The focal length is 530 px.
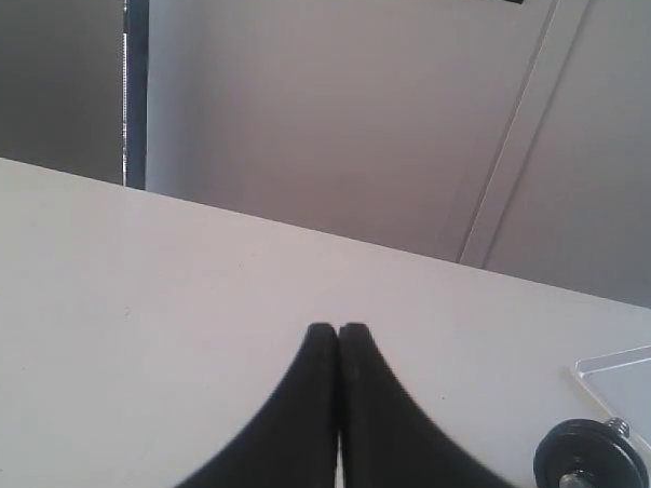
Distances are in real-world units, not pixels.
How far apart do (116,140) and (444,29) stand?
74.7 cm

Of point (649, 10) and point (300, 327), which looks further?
point (649, 10)

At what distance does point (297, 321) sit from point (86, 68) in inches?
31.98

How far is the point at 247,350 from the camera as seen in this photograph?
1.987 feet

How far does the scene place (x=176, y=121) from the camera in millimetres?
1198

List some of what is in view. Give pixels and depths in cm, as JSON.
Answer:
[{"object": "end disc", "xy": [591, 464], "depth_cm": 47.9}]

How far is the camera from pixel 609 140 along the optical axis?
107.6 cm

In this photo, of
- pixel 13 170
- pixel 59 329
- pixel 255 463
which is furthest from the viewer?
pixel 13 170

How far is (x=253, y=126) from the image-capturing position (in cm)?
117.3

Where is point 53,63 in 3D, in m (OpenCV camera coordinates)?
(-0.581, -0.387, 1.135)

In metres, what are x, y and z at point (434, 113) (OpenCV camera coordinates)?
(0.228, -0.272, 1.101)

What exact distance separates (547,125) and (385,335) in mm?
663

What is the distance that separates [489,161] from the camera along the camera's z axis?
1.13 meters

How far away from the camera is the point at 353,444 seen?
76 millimetres

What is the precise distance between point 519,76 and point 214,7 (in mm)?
630

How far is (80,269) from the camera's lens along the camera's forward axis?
26.78 inches

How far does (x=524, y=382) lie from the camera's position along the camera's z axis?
644 millimetres
